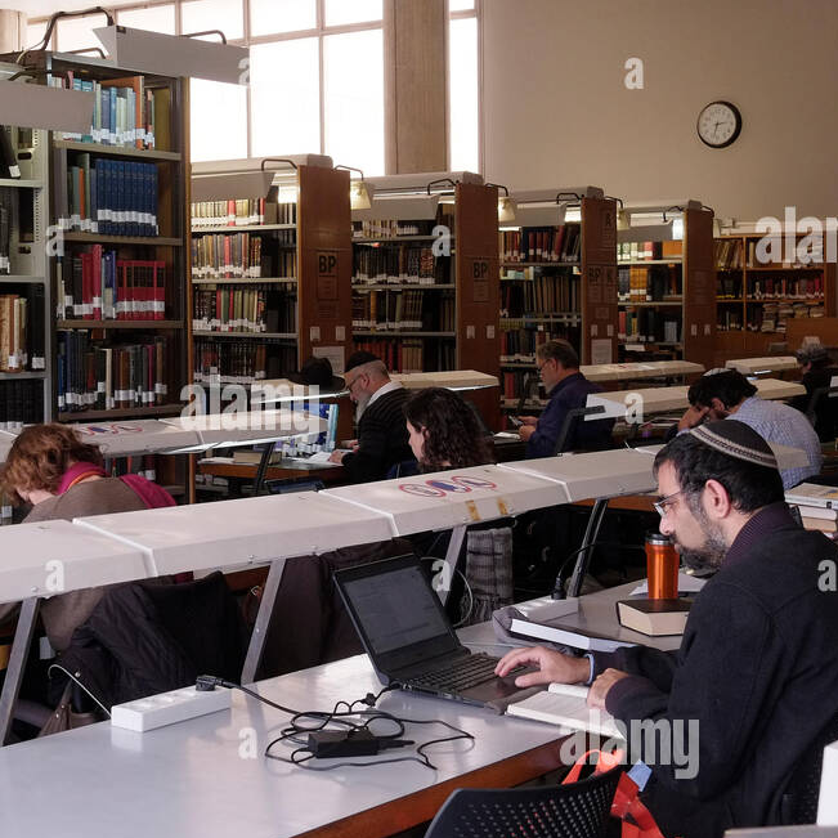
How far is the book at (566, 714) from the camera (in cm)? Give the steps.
Edges: (507, 707), (625, 729)
Physical size: about 23.1 cm
Apparent size = sqrt((625 - 507)^2 + (729 - 707)^2) = 120 px
Focal length: about 1520 px
Distance from the camera = focal length * physical size / apparent size = 1520 * 23.1 / 120 = 292.6 cm
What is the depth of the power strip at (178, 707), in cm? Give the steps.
Edges: (109, 723), (231, 693)
Physical size: about 24.3 cm
Apparent size = sqrt((231 - 109)^2 + (723 - 693)^2) = 126 px
Distance from the camera = focal length * physical size / apparent size = 1520 * 24.3 / 126 = 293.1 cm
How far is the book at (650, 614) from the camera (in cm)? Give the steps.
Edges: (617, 611), (689, 611)
Physical size: about 16.5 cm
Apparent size = 689 - 617 = 72 px
Distance from the camera = focal length * physical size / apparent size = 1520 * 16.5 / 72 = 348.3 cm
